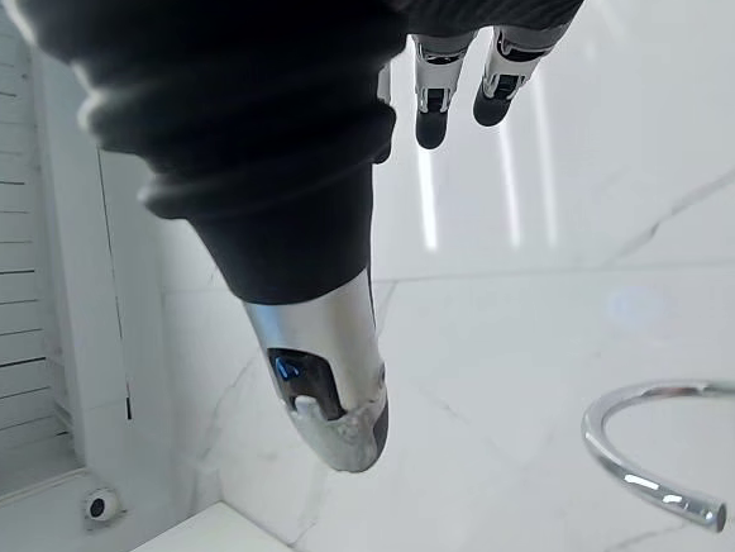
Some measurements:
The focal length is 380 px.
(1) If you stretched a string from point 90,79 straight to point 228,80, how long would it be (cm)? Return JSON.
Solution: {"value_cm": 1.4}
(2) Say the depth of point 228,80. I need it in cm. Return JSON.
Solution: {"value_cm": 3.9}
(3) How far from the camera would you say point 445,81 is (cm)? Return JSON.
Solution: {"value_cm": 15.5}
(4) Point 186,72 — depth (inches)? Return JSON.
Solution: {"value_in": 1.5}
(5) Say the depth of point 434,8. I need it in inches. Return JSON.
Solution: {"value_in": 2.8}
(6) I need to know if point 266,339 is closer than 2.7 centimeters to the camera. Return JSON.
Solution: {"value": false}
